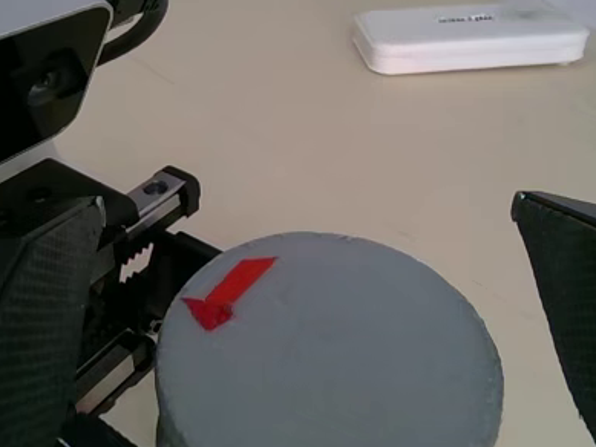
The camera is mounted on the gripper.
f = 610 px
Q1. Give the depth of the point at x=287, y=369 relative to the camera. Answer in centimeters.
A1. 8.5 centimeters

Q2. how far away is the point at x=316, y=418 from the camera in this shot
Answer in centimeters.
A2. 8.0 centimeters

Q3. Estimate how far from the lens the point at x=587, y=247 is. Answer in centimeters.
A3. 8.4 centimeters

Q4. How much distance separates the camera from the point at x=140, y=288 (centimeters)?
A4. 15.9 centimeters

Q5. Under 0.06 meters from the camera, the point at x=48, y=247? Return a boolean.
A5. false

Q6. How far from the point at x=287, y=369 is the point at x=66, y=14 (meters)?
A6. 0.072 meters

